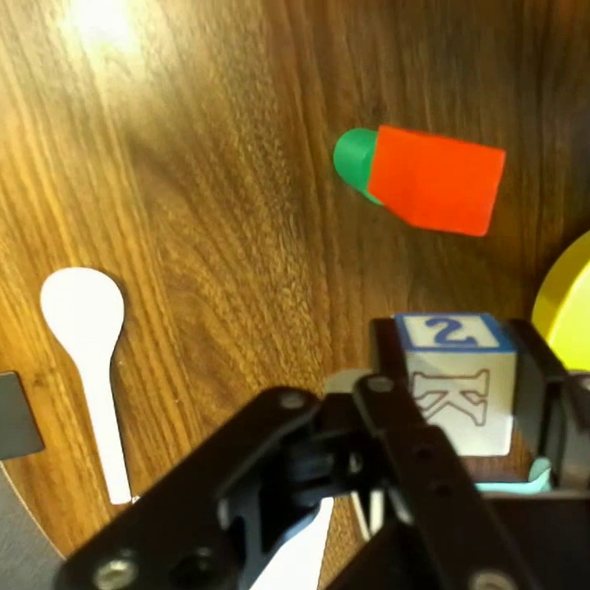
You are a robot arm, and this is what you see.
depth to the smooth red-orange rectangular block at column 438, row 180: 8 in.
the small white boxy toy block at column 463, row 406 z-depth: 6 in.
